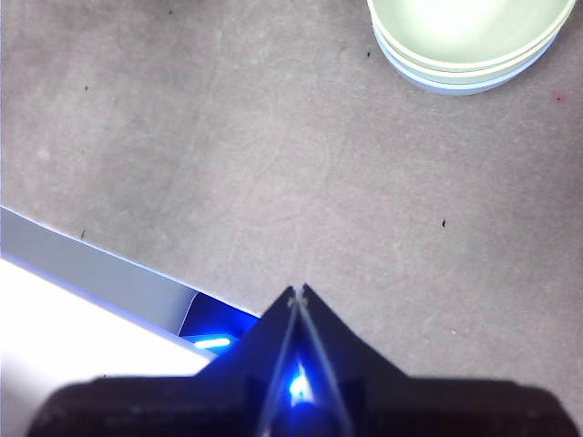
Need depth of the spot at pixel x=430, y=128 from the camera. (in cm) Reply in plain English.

About 34.9 centimetres.

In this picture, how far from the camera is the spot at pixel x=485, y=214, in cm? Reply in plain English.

I'd say 33.0 centimetres.

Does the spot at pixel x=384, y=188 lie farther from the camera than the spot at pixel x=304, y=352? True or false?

true

